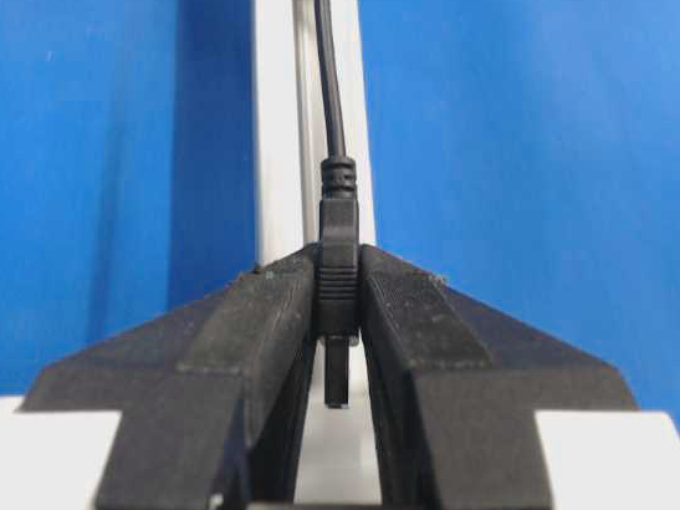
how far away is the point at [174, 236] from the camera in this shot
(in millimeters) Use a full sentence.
In camera coordinates, the point at [174, 236] has a depth of 215 millimetres.
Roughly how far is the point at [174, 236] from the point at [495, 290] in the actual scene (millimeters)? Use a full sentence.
The actual distance between the point at [174, 236] and the point at [495, 290] is close to 91 millimetres.
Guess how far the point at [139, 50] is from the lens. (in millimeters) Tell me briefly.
The depth of the point at [139, 50] is 236 millimetres.
